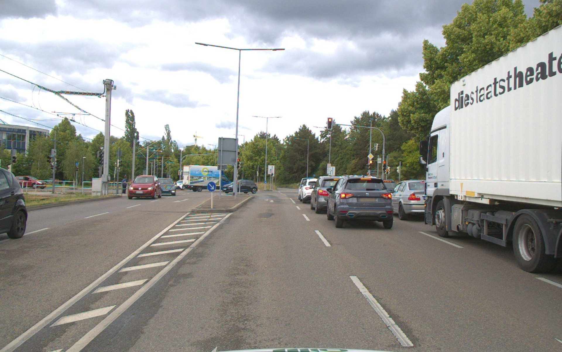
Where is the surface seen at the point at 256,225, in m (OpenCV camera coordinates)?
(-0.91, 1.55, 14.78)

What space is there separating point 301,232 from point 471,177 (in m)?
4.66

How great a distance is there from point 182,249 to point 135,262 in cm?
154

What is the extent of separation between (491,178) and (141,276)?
6.82 metres

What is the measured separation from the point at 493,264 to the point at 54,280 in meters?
7.28

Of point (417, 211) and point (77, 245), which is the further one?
point (417, 211)

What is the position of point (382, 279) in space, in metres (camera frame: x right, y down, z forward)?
(1.46, 1.52, 7.10)

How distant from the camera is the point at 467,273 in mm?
7615

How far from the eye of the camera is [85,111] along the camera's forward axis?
34188mm

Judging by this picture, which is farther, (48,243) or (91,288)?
(48,243)

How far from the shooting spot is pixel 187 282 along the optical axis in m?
6.86

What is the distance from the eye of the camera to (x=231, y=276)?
23.5 ft

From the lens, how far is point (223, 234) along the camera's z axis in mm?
12256

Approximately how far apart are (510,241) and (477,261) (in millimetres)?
732

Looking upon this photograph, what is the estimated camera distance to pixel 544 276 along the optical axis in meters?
7.43

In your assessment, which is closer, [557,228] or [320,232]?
[557,228]

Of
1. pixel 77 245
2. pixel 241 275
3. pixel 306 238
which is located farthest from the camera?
pixel 306 238

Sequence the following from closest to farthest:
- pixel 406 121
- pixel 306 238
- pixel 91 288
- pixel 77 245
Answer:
1. pixel 91 288
2. pixel 77 245
3. pixel 306 238
4. pixel 406 121

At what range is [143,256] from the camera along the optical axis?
8.84 m

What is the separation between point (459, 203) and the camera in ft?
38.8

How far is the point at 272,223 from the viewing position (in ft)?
50.0

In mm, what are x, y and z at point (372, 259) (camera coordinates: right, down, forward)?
(1612, 1523, 8734)

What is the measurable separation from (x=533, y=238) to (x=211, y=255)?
19.0 feet
